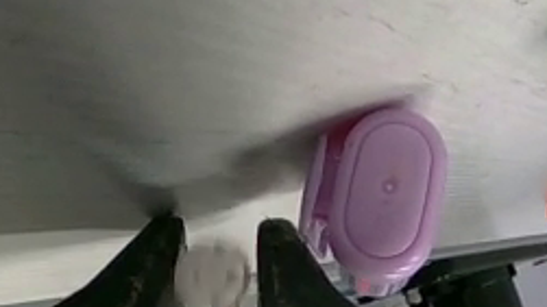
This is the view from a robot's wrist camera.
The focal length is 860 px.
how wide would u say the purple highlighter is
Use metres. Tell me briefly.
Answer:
I'd say 0.019 m.
